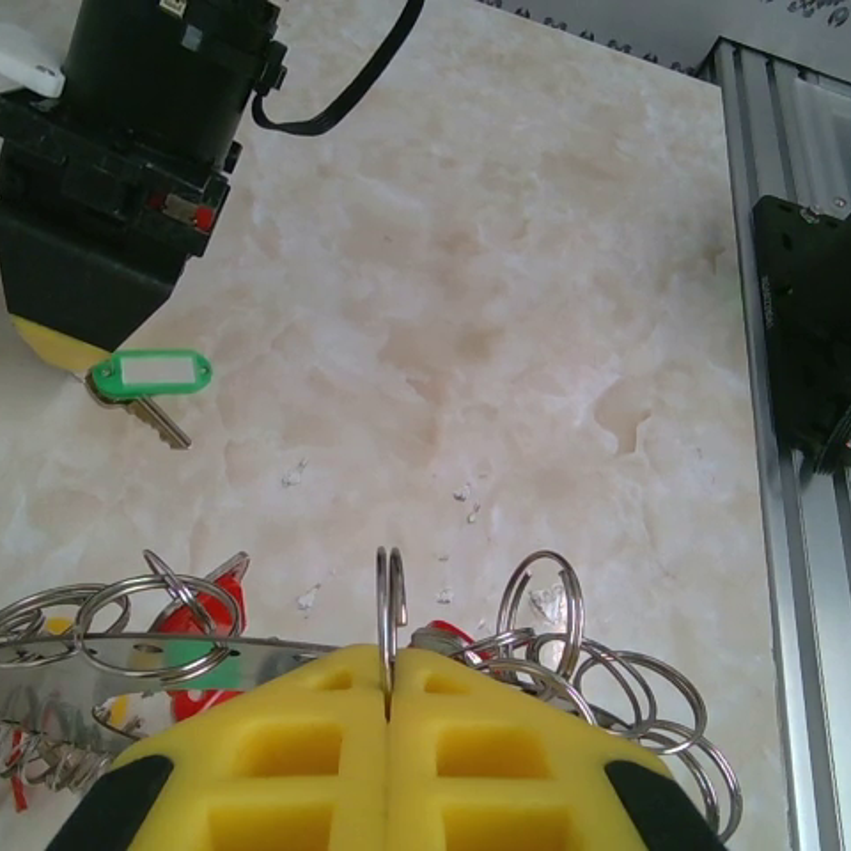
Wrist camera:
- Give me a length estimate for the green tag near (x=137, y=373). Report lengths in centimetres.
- 4.8cm.
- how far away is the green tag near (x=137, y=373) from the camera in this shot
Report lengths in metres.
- 0.286m.
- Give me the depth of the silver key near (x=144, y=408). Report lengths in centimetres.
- 28.9cm.
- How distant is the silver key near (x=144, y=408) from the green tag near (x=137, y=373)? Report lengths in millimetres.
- 15mm.
